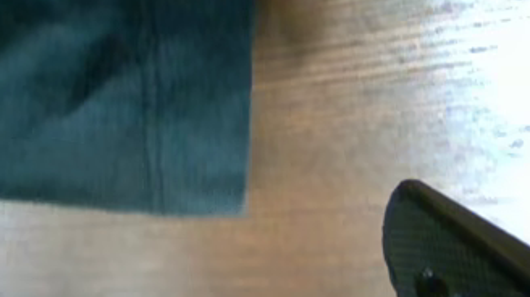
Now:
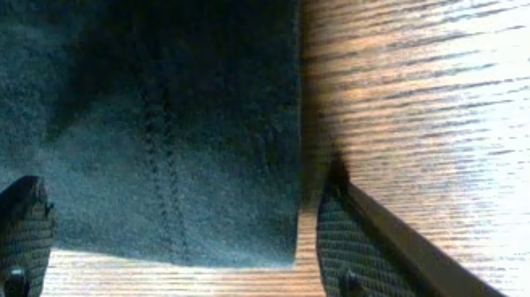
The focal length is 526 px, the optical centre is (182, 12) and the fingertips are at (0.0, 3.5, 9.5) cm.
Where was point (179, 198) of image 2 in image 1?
[161, 161]
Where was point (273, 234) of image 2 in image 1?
[228, 187]
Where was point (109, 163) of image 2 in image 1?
[109, 133]
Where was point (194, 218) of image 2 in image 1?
[172, 177]
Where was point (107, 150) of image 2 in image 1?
[109, 123]
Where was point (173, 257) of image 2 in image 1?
[152, 209]
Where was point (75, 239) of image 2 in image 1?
[71, 198]
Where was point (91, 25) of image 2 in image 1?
[109, 29]
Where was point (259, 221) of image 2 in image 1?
[219, 177]
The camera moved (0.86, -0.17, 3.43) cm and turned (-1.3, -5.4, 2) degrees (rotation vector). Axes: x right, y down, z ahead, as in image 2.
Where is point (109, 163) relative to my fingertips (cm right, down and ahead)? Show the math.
In image 1: (109, 133)
Lens distortion: small
With the camera's turn undone = (109, 133) rotated by (1.3, 5.4, -2) degrees = (163, 121)
Parallax in x = 163 - 109 = 54 px
Pixels from centre = 163 - 182 = -19 px
Depth = (focal length · move right - pixels from centre · move ahead) / parallax = (526 · 0.86 - (-19) · 3.43) / 54 = (452.36 - (-65.17)) / 54 = 517.53 / 54 = 9.6 cm
Right of the camera = (x - centre x) · depth / focal length = (109 - 182) · 9.6 / 526 = -1.3 cm
Down from the camera = (y - centre y) · depth / focal length = (163 - 12) · 9.6 / 526 = 2.8 cm
From the fingertips = (right, down, depth) - fingertips = (-1.3, 2.8, 9.6) - (0.0, 3.5, 9.5) = (-1.3, -0.7, 0.1) cm
If I closed now, would that point be between the fingertips? yes
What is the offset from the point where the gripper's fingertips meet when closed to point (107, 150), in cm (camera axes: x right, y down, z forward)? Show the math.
In image 1: (109, 123)
Lens distortion: small
With the camera's turn undone = (109, 123) rotated by (1.3, 5.4, -2) degrees = (163, 111)
Parallax in x = 163 - 107 = 56 px
Pixels from centre = 163 - 182 = -19 px
Depth = (focal length · move right - pixels from centre · move ahead) / parallax = (526 · 0.86 - (-19) · 3.43) / 56 = (452.36 - (-65.17)) / 56 = 517.53 / 56 = 9.2 cm
Right of the camera = (x - centre x) · depth / focal length = (107 - 182) · 9.2 / 526 = -1.3 cm
Down from the camera = (y - centre y) · depth / focal length = (150 - 12) · 9.2 / 526 = 2.4 cm
From the fingertips = (right, down, depth) - fingertips = (-1.3, 2.4, 9.2) - (0.0, 3.5, 9.5) = (-1.3, -1.1, -0.3) cm
If I closed now, would that point be between the fingertips? maybe
